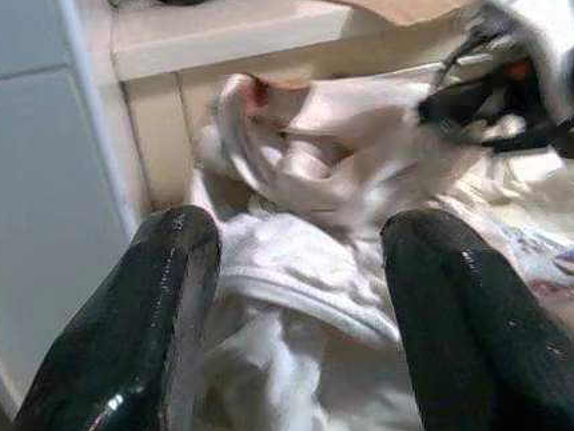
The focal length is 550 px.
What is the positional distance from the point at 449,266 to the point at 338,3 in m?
0.61

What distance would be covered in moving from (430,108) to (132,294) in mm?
308

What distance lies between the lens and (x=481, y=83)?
32.1 cm

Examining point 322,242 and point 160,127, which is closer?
point 322,242

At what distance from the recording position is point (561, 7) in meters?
0.29

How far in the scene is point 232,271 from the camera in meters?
0.25

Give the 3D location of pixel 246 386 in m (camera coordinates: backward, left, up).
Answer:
(-0.254, 0.019, -0.078)

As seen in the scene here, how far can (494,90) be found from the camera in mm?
318

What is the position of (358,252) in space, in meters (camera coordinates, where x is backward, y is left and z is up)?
(-0.293, -0.037, -0.020)

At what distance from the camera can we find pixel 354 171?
14.43 inches

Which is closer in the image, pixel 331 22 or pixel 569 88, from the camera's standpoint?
pixel 569 88

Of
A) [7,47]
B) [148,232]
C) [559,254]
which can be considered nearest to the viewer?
[148,232]

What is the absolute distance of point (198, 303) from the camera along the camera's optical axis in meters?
0.08

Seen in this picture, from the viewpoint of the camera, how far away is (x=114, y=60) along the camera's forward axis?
22.05 inches

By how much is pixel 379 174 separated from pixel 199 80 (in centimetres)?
32.0

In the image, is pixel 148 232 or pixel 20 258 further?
pixel 20 258

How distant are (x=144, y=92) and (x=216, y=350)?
419 mm

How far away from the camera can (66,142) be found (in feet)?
0.84

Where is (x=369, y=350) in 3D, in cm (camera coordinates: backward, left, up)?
(-26.4, -3.8, -6.3)

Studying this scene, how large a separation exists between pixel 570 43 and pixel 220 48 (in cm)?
38.9

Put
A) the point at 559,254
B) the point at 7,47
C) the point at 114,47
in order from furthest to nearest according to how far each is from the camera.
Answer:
the point at 114,47 → the point at 559,254 → the point at 7,47

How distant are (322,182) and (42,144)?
0.17 metres

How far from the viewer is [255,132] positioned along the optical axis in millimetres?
355
